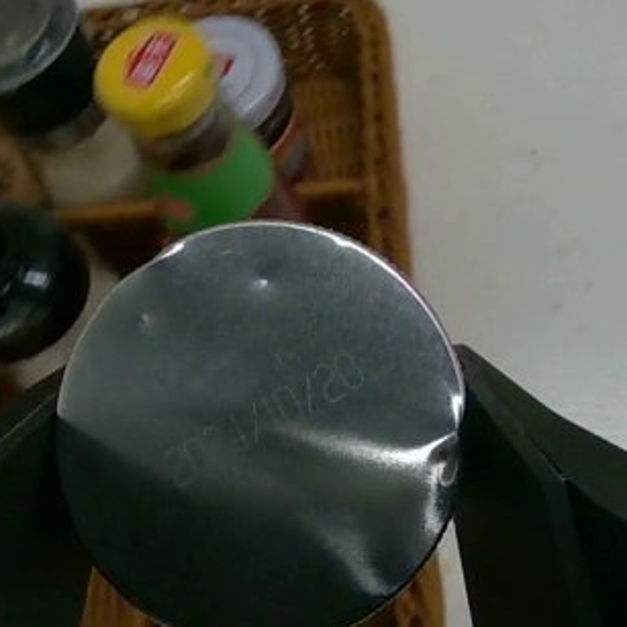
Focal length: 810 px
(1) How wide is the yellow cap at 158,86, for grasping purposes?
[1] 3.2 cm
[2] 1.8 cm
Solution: [1] 3.2 cm
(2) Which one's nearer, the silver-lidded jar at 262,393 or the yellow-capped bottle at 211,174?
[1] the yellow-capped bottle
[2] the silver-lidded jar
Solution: [2] the silver-lidded jar
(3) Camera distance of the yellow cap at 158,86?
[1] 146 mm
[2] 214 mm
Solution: [2] 214 mm
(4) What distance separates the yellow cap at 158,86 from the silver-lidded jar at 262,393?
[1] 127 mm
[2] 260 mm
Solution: [1] 127 mm
